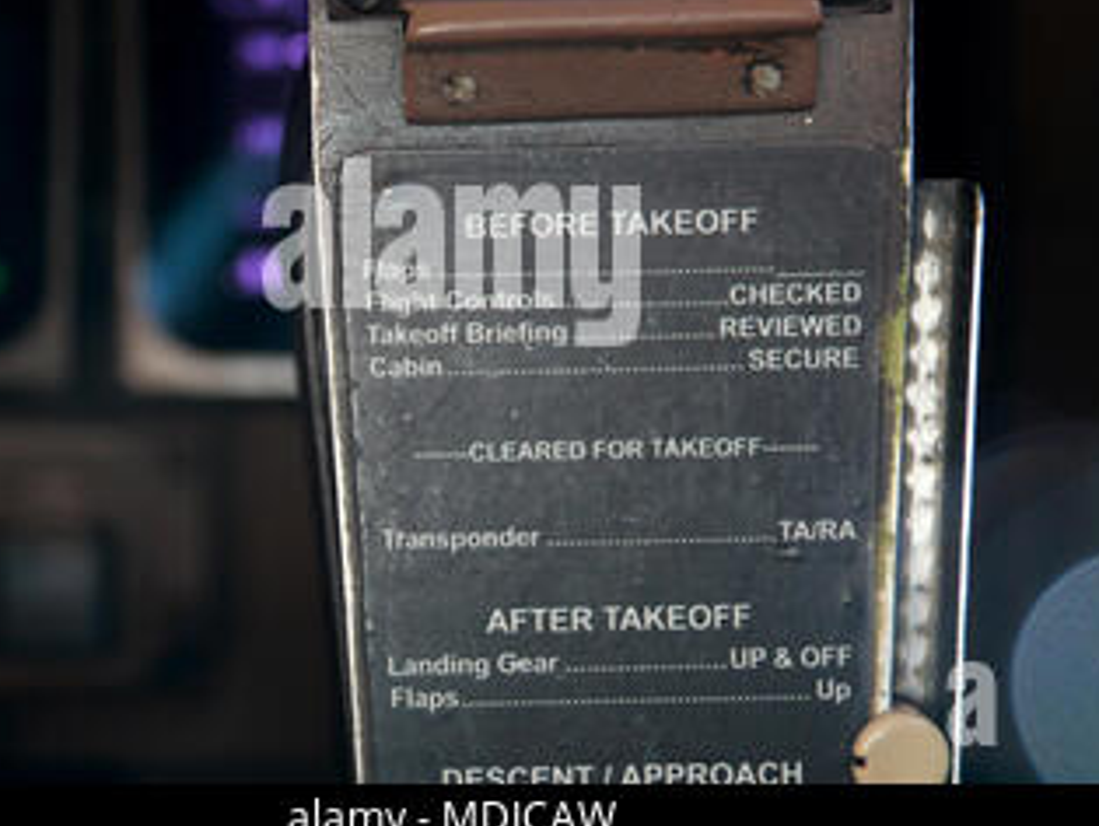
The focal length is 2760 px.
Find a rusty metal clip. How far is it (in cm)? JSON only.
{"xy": [610, 19], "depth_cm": 36.6}
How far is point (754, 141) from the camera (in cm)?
37.2
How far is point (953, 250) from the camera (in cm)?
37.6
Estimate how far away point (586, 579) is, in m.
0.373
